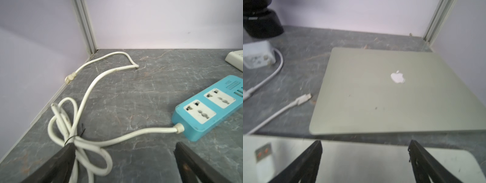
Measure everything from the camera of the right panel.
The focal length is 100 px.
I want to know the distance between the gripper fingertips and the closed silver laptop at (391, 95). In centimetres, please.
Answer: 10.6 cm
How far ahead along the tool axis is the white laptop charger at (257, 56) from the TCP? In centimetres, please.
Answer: 15.1 cm
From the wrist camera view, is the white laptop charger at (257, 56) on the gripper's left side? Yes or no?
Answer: Yes
